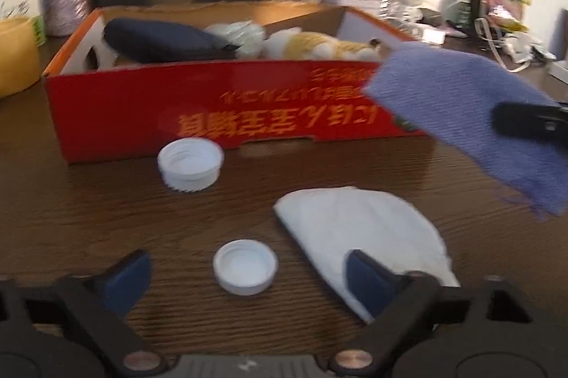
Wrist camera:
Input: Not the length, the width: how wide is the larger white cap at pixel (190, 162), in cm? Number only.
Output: 4.1
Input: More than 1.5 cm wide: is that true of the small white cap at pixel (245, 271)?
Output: yes
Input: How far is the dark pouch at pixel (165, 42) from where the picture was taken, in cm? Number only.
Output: 22.2
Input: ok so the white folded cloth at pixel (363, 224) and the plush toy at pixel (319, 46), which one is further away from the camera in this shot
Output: plush toy
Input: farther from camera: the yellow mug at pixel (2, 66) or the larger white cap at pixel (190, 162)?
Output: yellow mug
